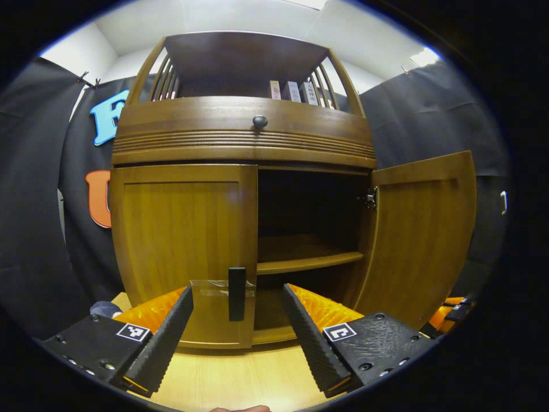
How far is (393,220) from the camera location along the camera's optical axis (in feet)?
1.104

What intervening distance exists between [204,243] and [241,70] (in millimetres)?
726

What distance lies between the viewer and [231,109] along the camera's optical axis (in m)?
0.276

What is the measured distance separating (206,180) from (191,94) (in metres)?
0.601

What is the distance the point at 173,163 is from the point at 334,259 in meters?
0.391

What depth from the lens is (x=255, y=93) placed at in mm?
651

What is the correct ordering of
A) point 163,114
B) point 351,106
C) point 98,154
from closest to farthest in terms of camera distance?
point 163,114, point 351,106, point 98,154

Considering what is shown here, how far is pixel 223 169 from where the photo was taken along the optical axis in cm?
28.3

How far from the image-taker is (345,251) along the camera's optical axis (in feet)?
1.420

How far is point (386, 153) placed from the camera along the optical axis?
103.9 cm

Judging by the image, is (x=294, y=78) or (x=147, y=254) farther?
(x=294, y=78)

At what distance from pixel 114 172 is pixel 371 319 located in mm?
380

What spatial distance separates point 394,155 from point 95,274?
6.285 feet

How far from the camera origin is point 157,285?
0.883 ft

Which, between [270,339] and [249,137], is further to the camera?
[270,339]

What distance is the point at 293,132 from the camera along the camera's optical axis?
1.035 feet

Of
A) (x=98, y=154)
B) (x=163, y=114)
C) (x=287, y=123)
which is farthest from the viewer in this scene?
(x=98, y=154)

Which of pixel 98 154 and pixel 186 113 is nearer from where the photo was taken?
pixel 186 113

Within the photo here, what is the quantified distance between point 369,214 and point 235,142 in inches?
13.27

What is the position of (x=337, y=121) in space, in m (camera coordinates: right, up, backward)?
(0.143, 0.205, -0.341)

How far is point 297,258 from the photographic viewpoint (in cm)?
39.8

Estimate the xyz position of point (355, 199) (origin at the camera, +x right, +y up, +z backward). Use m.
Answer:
(0.208, 0.017, -0.437)

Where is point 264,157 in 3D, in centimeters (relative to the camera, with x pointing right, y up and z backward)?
(-1.5, 9.4, -30.0)
